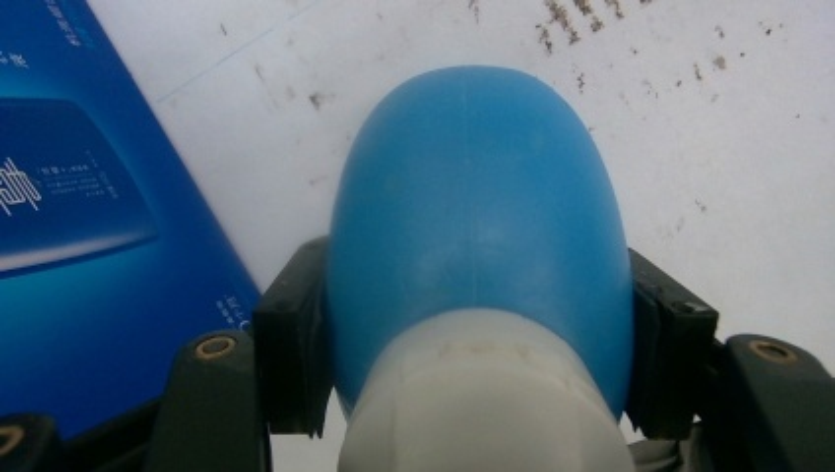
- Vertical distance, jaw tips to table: 118 mm
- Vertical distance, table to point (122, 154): 40 mm
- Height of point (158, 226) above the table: 45 mm
